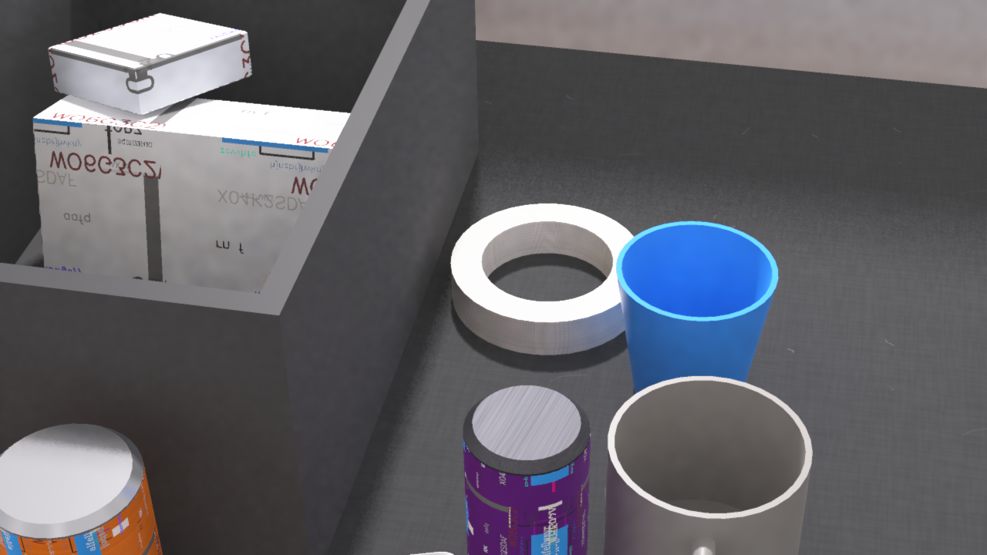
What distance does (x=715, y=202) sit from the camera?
1.024 m

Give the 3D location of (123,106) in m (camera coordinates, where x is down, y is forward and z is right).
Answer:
(-0.096, 0.918, -0.208)

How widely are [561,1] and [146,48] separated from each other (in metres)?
0.392

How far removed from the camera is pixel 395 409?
87.9 cm

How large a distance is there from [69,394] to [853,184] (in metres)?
0.529

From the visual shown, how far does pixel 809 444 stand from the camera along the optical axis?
734 millimetres

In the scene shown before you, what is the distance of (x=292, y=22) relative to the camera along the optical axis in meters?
1.026

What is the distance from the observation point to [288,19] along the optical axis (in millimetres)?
1026

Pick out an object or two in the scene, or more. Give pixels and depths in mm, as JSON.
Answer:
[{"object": "cup", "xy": [693, 287], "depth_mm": 887}]

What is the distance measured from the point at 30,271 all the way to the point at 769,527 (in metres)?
0.338

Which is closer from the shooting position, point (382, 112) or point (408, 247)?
point (382, 112)

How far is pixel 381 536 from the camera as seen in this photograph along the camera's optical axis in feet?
2.651

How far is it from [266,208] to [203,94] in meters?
0.204

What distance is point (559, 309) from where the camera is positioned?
90.6 centimetres

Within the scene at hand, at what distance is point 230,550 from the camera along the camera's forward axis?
0.777 meters

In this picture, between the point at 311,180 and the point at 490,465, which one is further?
the point at 311,180

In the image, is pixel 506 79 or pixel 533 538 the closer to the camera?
pixel 533 538

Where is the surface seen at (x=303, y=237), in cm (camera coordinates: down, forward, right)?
(-1.8, 71.9, -8.4)
